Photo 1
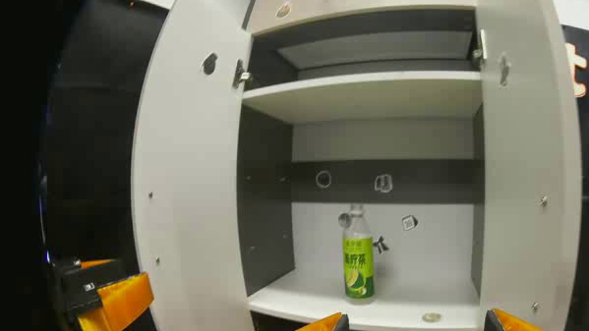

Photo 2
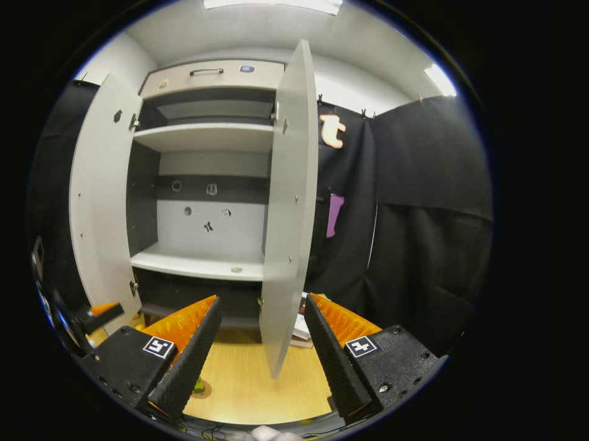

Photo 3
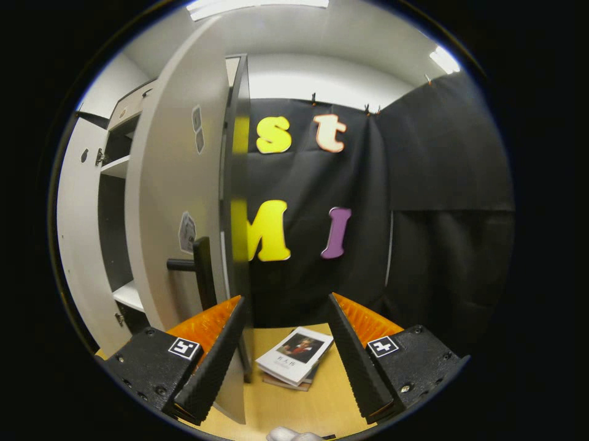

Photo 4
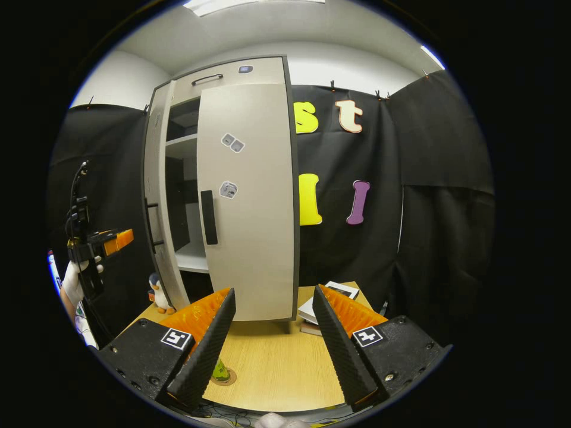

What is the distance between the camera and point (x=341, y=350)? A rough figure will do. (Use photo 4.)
6 cm
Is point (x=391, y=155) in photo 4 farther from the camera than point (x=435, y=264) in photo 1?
yes
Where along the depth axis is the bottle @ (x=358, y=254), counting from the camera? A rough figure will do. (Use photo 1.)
58 cm
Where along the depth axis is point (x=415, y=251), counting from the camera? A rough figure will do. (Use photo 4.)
84 cm
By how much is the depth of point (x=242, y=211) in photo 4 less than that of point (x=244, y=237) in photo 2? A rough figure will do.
31 cm
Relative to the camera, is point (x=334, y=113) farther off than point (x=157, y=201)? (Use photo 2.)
yes
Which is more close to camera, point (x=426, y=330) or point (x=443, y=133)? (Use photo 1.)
point (x=426, y=330)
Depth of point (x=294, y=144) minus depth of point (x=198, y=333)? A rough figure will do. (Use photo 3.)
76 cm
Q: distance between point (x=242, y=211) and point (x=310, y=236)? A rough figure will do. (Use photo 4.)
64 cm
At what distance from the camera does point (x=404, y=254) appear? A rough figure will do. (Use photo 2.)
92 cm
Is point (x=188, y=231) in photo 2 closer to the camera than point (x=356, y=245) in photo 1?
no
